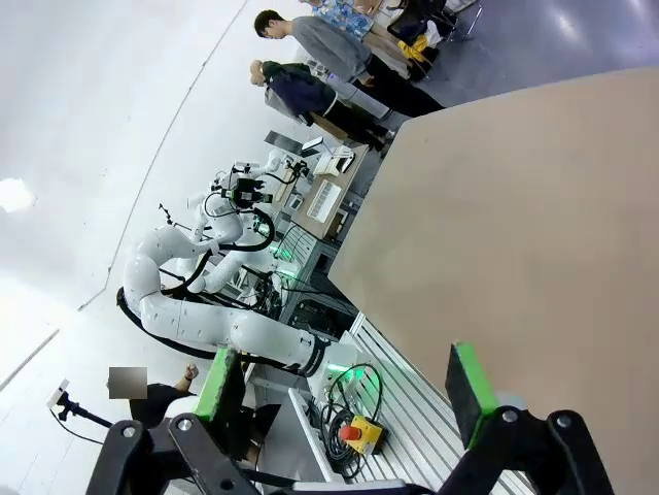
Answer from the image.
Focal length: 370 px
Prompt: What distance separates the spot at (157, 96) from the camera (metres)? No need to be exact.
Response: 3.1 metres

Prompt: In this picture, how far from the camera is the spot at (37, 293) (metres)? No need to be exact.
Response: 2.9 metres

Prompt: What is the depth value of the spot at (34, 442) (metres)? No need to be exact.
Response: 1.5 metres

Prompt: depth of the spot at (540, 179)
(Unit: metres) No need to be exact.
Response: 0.5 metres

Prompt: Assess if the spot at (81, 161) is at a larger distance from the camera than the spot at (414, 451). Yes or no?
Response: yes

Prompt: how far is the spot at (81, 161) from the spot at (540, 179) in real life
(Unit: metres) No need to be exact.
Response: 3.9 metres

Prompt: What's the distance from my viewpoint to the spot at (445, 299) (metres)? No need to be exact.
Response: 0.6 metres

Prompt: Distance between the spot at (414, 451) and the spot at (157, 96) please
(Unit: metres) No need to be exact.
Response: 3.6 metres

